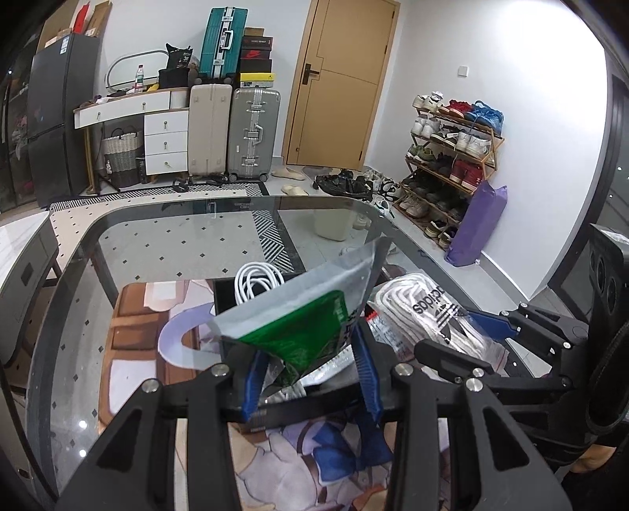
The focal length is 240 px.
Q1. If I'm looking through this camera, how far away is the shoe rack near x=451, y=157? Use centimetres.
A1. about 136.0 cm

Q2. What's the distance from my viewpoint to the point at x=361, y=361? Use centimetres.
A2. about 9.5 cm

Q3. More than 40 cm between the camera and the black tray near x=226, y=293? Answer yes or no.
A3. no

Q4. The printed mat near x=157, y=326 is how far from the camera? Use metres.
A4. about 0.222 m

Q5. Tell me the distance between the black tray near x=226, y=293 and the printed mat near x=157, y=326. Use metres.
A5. about 0.110 m

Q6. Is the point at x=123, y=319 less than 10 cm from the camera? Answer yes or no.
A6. no

